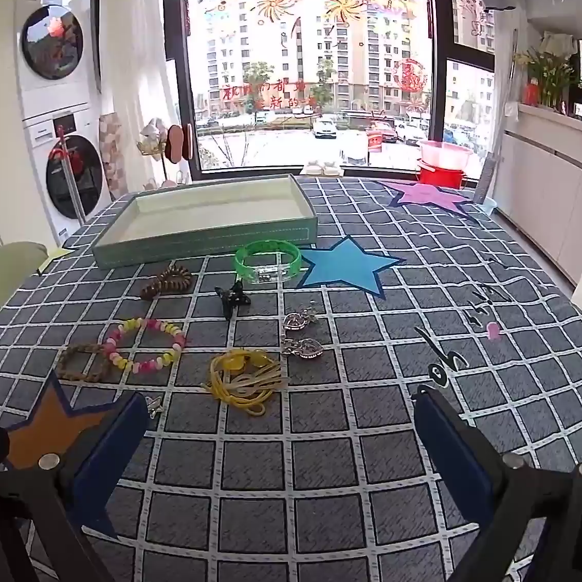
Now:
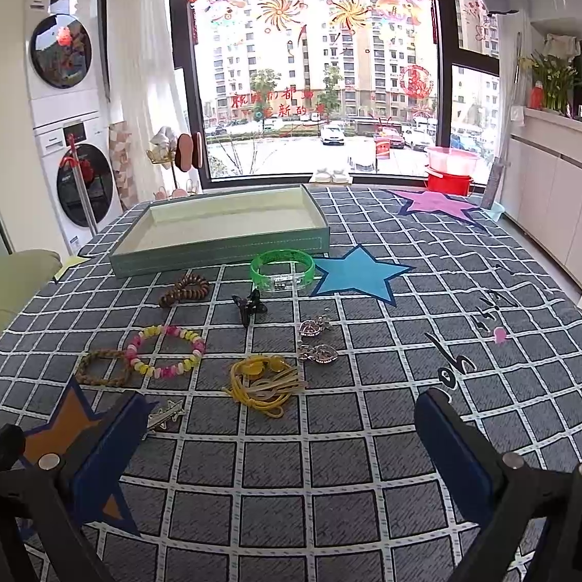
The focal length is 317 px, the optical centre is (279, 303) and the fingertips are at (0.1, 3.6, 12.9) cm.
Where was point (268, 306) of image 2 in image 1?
[251, 298]
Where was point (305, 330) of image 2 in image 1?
[289, 324]
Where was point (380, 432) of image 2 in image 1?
[367, 432]
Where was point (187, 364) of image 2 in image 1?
[167, 359]
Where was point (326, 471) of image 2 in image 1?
[309, 473]
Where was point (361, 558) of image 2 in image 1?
[346, 565]
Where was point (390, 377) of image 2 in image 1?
[378, 374]
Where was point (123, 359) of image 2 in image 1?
[102, 353]
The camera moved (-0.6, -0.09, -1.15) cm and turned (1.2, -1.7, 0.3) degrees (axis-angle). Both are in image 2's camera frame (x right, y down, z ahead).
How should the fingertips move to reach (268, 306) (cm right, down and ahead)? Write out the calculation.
Match in image 1: (251, 298)
Lens distortion: small
With the camera's turn undone = (251, 298) rotated by (-1.2, 1.7, -0.3) degrees = (260, 305)
Disparity in x = 260 - 268 = -8 px, too small to triangulate
Estimated depth: about 31.9 cm
Right of the camera = (x - centre x) * depth / focal length = (268 - 279) * 31.9 / 317 = -1.1 cm
Down from the camera = (y - centre y) * depth / focal length = (306 - 303) * 31.9 / 317 = 0.3 cm
Offset = (right, down, depth) - fingertips = (-1.1, 0.3, 31.9) - (0.1, 3.6, 12.9) = (-1.2, -3.3, 19.0) cm
Would the fingertips close on that exact spot? no
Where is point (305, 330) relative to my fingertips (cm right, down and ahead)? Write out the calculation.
Match in image 1: (289, 324)
Lens distortion: small
With the camera's turn undone = (289, 324) rotated by (-1.2, 1.7, -0.3) degrees = (299, 331)
Disparity in x = 299 - 305 = -6 px, too small to triangulate
Estimated depth: about 28.3 cm
Right of the camera = (x - centre x) * depth / focal length = (305 - 279) * 28.3 / 317 = 2.3 cm
Down from the camera = (y - centre y) * depth / focal length = (330 - 303) * 28.3 / 317 = 2.4 cm
Offset = (right, down, depth) - fingertips = (2.3, 2.4, 28.3) - (0.1, 3.6, 12.9) = (2.2, -1.2, 15.4) cm
Would the fingertips close on that exact spot? no
